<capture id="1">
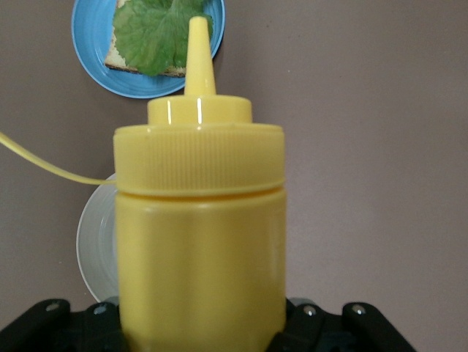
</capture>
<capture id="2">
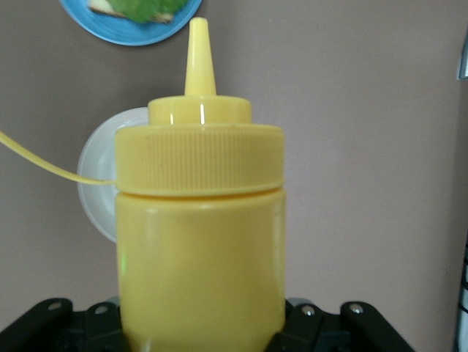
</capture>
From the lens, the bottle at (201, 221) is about 3.0 inches away.
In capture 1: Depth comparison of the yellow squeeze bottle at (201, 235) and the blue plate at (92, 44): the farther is the blue plate.
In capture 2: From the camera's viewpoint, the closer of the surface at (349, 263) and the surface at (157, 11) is the surface at (157, 11).
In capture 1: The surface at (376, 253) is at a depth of 13.4 inches.
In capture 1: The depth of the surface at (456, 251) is 13.1 inches.
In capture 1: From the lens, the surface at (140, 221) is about 3.1 inches away.
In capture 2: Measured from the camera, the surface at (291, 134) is 15.7 inches away.
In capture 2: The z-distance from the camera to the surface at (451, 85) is 15.4 inches.
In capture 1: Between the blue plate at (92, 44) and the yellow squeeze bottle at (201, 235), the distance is 15.6 inches.
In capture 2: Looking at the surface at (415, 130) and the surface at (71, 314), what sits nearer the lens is the surface at (71, 314).
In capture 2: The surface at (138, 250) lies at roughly 3.2 inches from the camera.
